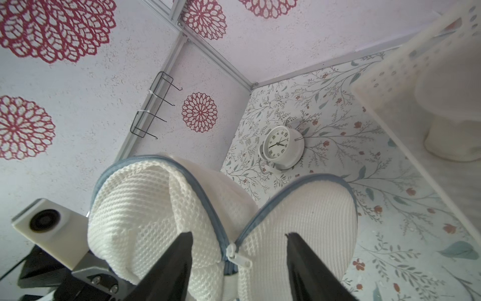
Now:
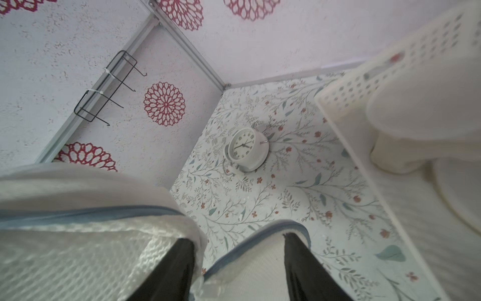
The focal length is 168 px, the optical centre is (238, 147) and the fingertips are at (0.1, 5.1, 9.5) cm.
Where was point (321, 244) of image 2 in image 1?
[372, 240]
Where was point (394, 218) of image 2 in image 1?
[457, 211]
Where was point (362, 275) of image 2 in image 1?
[424, 273]
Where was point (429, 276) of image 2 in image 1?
out of view
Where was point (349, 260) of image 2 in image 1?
[406, 257]
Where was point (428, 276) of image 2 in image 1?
out of view
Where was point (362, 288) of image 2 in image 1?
[425, 286]
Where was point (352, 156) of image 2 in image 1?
[399, 145]
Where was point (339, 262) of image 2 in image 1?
[394, 258]
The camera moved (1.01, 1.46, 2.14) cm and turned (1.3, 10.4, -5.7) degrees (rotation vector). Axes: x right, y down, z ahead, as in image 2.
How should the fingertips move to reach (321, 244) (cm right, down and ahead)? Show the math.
Match in image 1: (372, 240)
Lens distortion: small
With the camera's turn undone = (372, 240) rotated by (-1.3, -10.4, 5.7) degrees = (321, 245)
Disparity in y = 245 − 244 = 1 px, too small to triangulate
Depth ≈ 29.5 cm
Right of the camera ≈ 14.6 cm
Down from the camera ≈ 16.0 cm
From the fingertips = (right, down, depth) − fingertips = (14.6, 16.0, 29.5) − (0.1, 5.1, 9.5) = (14.5, 10.9, 20.0) cm
Would closing now pinch that exact spot? no
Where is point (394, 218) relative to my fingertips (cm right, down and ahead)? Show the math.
Match in image 1: (457, 211)
Lens distortion: small
With the camera's turn undone = (457, 211) rotated by (-1.3, -10.4, 5.7) degrees = (385, 220)
Disparity in x = 385 − 394 = -9 px, too small to triangulate
Depth ≈ 20.2 cm
Right of the camera ≈ 18.8 cm
Down from the camera ≈ 8.0 cm
From the fingertips = (right, down, depth) − fingertips = (18.8, 8.0, 20.2) − (0.1, 5.1, 9.5) = (18.7, 2.9, 10.7) cm
Would closing now pinch that exact spot? no
